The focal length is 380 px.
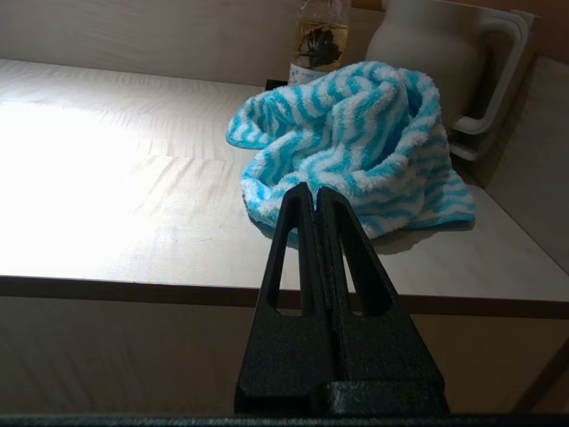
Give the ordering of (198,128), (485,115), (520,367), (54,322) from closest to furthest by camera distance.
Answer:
(54,322) < (520,367) < (485,115) < (198,128)

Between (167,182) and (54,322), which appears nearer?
(54,322)

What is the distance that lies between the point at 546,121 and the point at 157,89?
1.781 ft

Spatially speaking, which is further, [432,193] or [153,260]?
[432,193]

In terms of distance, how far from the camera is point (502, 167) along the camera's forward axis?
0.422m

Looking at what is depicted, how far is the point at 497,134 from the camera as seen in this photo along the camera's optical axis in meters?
0.430

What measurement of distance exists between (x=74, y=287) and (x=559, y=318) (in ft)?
1.230

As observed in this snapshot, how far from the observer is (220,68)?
27.29 inches

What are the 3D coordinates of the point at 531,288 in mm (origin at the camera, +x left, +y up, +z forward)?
(-203, -62, 309)

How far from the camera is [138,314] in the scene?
277 mm

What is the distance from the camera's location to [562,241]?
1.106 feet

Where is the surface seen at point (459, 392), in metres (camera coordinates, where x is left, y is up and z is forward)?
(-0.166, -0.170, 0.356)

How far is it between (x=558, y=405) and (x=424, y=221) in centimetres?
21.4

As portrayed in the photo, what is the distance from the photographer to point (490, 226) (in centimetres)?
38.3

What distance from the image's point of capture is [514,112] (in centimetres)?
40.5

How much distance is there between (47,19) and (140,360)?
622mm

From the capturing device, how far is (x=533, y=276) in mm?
323

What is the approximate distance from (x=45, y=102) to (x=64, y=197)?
0.878 ft

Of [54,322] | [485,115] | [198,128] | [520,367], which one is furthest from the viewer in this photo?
[198,128]

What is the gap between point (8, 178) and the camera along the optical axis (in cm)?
35.4

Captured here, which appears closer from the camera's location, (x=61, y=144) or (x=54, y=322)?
(x=54, y=322)

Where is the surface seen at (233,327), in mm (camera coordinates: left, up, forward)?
(39, -87, 289)

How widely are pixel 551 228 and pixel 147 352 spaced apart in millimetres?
373
